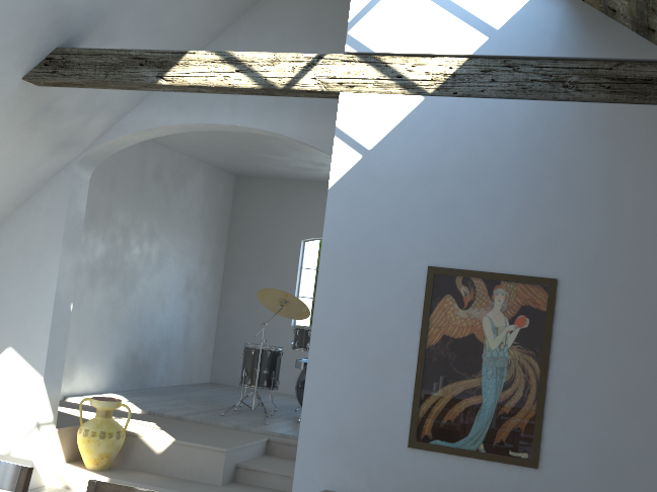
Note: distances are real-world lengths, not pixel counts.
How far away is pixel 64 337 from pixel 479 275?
4.08m

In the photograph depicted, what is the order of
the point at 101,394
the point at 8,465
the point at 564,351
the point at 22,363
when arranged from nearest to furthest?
the point at 8,465
the point at 564,351
the point at 22,363
the point at 101,394

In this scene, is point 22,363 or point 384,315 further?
point 22,363

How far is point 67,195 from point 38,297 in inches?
34.7

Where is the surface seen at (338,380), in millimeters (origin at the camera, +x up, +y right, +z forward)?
(-794, 58, 5312)

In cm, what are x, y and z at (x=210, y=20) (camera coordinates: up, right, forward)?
(175, -91, 700)

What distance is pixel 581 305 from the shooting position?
4899mm

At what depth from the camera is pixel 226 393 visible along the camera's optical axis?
11502mm

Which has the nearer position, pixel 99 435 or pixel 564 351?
pixel 564 351

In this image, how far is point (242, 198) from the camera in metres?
12.7

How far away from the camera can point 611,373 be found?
4814 millimetres

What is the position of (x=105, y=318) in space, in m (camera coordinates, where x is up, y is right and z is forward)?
(-0.81, -2.47, 10.07)

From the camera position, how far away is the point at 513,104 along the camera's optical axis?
5130mm

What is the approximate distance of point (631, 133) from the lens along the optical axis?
4.90 metres

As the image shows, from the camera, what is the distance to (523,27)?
203 inches

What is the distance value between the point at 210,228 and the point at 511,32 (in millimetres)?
7609

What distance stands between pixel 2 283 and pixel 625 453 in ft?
17.4

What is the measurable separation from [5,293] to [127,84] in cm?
259

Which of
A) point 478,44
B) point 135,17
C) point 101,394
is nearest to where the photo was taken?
point 478,44

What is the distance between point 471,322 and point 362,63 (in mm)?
1709

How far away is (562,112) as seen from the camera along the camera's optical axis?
5039 millimetres

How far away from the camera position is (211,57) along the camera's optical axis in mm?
5818

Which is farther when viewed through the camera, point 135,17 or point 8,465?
point 135,17
